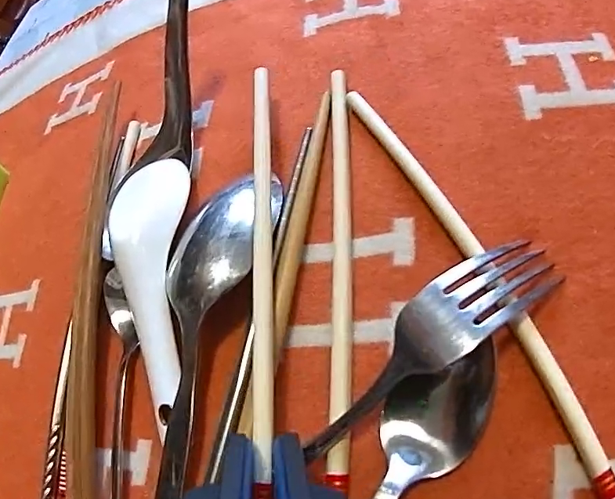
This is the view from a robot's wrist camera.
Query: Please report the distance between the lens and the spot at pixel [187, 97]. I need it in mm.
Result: 196
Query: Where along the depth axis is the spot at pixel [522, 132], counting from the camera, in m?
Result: 0.149
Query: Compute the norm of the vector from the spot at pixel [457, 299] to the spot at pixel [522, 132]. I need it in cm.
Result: 7.1
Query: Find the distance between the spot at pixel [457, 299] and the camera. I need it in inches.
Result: 4.6
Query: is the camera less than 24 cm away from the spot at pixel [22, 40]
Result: no
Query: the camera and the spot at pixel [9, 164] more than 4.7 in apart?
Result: yes
